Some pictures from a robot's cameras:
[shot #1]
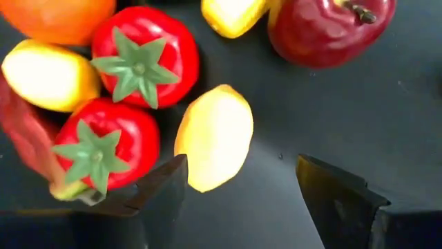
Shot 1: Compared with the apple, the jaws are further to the left in the image.
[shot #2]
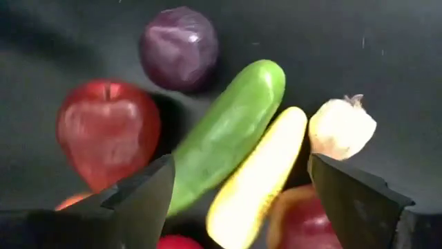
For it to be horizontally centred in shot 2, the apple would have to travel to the right.
